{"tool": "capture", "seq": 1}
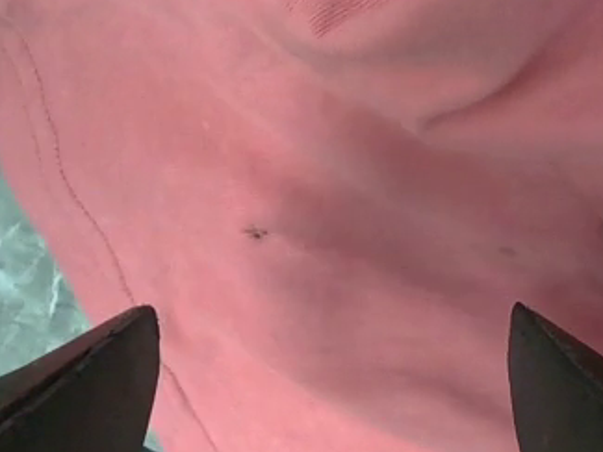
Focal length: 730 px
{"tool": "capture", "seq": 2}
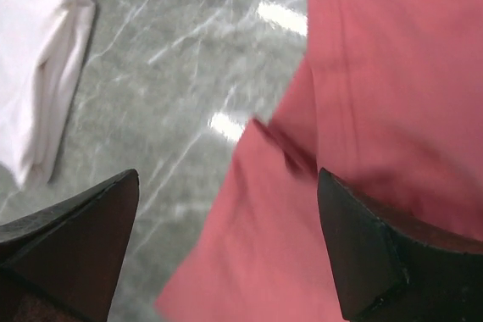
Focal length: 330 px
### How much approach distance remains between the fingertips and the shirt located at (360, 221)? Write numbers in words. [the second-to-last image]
Three centimetres

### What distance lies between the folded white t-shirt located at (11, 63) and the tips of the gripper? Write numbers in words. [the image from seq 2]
Thirty-one centimetres

